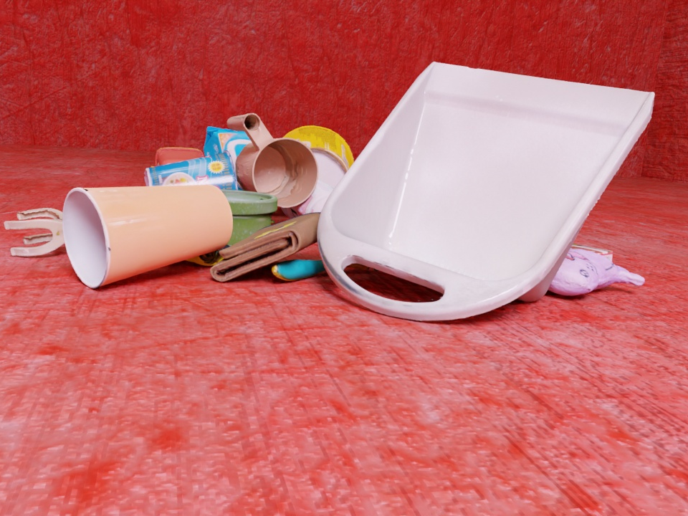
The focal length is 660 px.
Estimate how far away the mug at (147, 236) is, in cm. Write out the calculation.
Edge pixels: (63, 237), (231, 234)
Actual span ~ 14.0 cm
Span in the image = sqrt((231 - 63)**2 + (237 - 234)**2) = 168 px
Distance from the camera = focal length * actual span / span in the image = 660 * 14.0 / 168 = 55.0 cm
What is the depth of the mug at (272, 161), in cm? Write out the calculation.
Edge pixels: (226, 123), (317, 180)
Actual span ~ 13.5 cm
Span in the image = sqrt((317 - 226)**2 + (180 - 123)**2) = 107 px
Distance from the camera = focal length * actual span / span in the image = 660 * 13.5 / 107 = 83.3 cm
